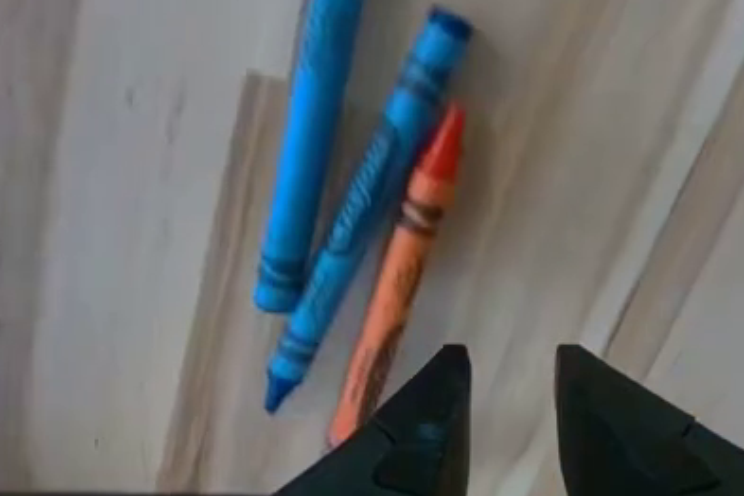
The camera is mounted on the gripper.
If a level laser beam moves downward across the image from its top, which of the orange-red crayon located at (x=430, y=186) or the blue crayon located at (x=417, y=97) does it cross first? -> The blue crayon
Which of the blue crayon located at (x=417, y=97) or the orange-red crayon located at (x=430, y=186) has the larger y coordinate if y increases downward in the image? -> The orange-red crayon
